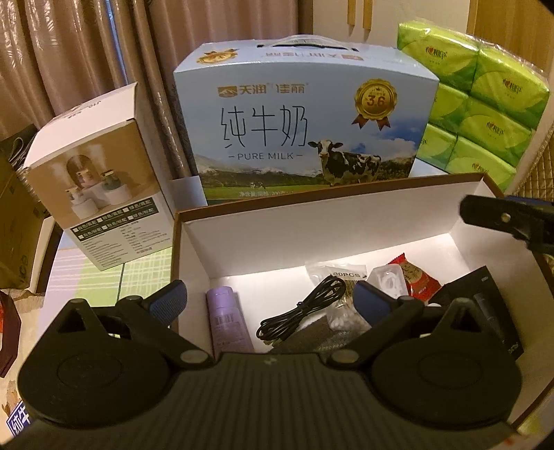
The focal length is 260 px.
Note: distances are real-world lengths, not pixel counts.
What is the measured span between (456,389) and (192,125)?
11.39 inches

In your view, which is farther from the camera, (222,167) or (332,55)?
(222,167)

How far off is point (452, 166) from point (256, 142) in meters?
0.37

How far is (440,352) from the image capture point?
0.05 m

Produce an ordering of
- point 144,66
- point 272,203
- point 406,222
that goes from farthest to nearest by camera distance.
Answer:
point 144,66 > point 406,222 > point 272,203

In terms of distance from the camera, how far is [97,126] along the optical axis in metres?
0.19

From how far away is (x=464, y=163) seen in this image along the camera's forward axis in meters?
0.36

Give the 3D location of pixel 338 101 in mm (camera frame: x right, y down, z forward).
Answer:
(68, -119, 233)

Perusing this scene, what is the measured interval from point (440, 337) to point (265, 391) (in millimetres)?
53

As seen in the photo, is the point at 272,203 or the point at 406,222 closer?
the point at 272,203

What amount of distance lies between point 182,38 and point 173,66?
0.13m

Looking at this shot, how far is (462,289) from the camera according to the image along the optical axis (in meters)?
0.21

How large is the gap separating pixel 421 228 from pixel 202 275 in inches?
10.50

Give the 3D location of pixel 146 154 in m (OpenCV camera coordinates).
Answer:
(-0.117, -0.062, 0.220)

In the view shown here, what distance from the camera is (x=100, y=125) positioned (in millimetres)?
188

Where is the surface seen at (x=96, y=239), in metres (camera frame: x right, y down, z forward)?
(-0.208, 0.023, 0.257)

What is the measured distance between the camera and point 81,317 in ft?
0.22

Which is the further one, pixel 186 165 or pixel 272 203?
pixel 186 165

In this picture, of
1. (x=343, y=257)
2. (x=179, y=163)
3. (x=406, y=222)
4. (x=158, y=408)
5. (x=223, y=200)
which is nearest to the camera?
(x=158, y=408)

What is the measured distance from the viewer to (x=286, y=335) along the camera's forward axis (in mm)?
226

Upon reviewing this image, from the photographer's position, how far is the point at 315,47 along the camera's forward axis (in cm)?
23.1

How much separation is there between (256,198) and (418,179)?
0.518 ft

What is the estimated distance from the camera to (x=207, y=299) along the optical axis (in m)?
0.25
